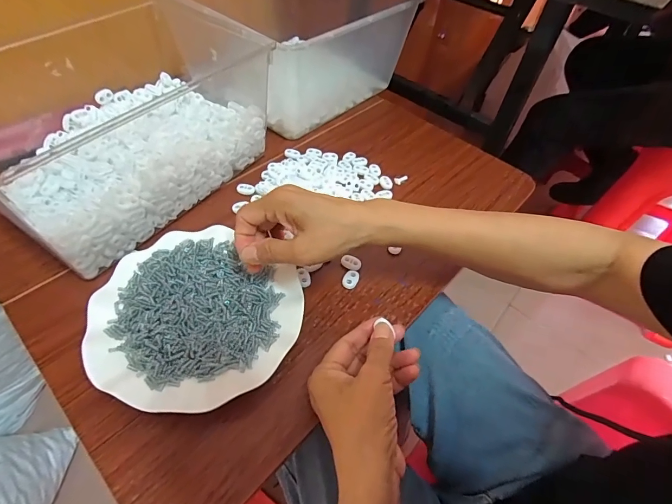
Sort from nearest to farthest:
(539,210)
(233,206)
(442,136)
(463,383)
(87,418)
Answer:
(87,418) < (463,383) < (233,206) < (442,136) < (539,210)

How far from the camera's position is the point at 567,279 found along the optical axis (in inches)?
13.14

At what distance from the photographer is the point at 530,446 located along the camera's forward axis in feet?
1.208

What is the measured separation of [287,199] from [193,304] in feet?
0.442

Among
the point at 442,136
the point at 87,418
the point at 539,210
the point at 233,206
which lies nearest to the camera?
the point at 87,418

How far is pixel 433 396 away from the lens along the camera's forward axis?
410 mm

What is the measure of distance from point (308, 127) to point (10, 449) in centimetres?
73.3

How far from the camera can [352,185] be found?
480 mm

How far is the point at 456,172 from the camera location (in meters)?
0.521

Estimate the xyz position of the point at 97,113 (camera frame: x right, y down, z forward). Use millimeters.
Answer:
(-293, -170, 453)

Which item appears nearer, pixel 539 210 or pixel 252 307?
pixel 252 307

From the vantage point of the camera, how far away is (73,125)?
0.438 m

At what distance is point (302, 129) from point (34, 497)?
73.3 cm

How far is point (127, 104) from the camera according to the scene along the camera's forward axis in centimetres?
47.7

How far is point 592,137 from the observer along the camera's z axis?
0.801 meters

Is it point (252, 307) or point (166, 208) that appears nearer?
point (252, 307)

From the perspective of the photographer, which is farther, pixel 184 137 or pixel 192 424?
pixel 184 137

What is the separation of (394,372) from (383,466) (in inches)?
3.51

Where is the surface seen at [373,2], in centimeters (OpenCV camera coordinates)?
(6.3, -41.2, 60.9)

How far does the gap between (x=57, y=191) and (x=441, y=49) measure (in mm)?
1447

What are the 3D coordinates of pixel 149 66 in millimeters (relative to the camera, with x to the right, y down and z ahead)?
(-291, -289, 574)

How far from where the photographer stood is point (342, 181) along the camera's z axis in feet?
1.581

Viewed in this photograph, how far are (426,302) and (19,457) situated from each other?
0.725 metres
